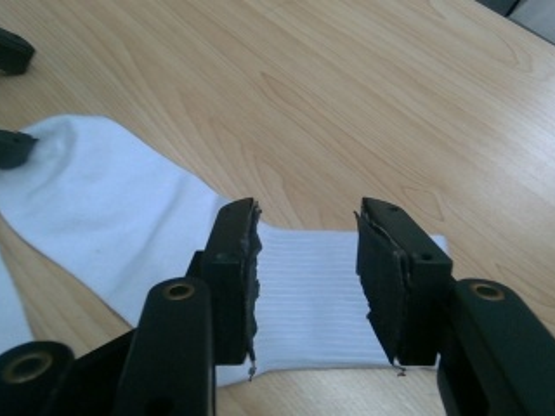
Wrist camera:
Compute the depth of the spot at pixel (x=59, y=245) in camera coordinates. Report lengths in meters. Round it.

0.20 meters

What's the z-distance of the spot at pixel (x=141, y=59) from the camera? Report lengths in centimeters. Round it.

26 centimeters

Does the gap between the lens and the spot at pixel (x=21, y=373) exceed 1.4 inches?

yes

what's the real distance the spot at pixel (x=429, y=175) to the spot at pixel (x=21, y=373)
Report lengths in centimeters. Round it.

23 centimeters

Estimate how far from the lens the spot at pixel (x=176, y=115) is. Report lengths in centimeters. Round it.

24 centimeters

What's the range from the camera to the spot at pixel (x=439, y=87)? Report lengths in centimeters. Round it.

28 centimeters

